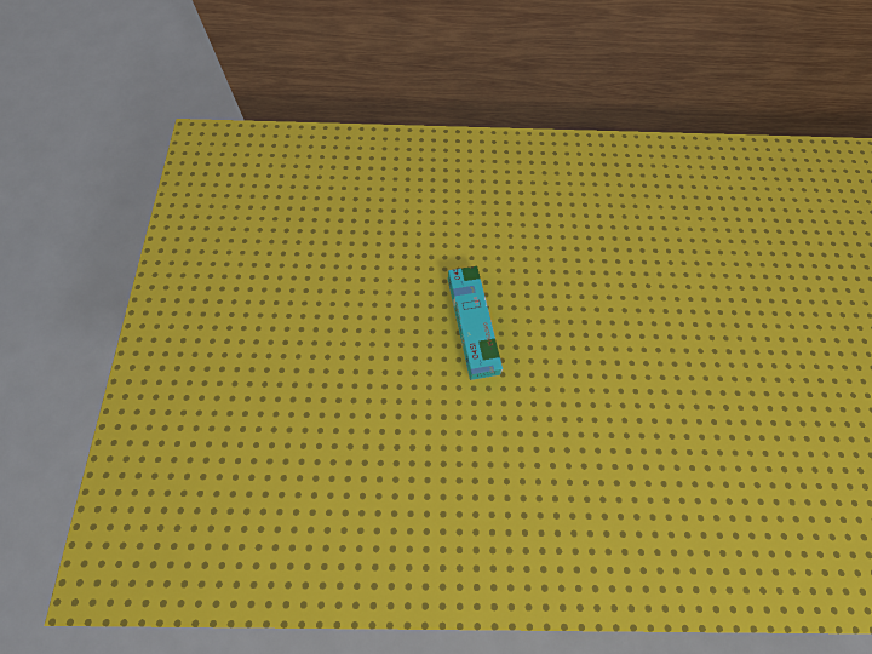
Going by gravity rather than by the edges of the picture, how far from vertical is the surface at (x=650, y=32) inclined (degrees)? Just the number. 0
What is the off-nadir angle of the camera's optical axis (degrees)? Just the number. 22
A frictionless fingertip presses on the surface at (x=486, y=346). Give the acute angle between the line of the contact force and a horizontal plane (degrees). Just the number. 90
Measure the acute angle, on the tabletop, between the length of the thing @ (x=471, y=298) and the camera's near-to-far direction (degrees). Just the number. 14
